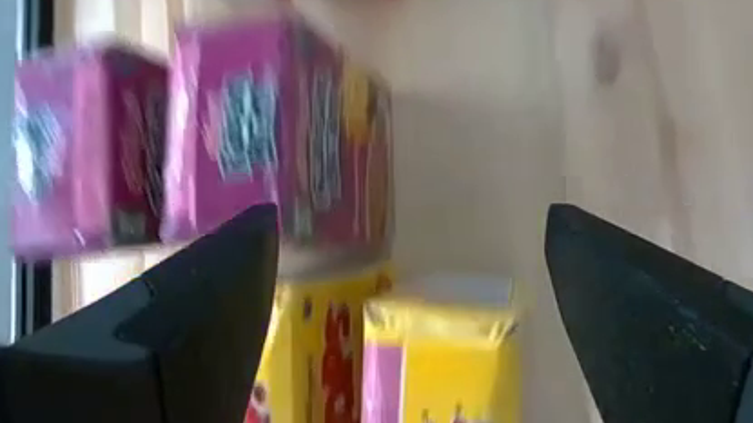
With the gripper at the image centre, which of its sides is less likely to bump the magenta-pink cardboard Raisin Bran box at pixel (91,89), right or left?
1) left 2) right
2) right
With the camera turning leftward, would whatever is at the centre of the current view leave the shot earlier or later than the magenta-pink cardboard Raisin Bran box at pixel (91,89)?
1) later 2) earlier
2) earlier
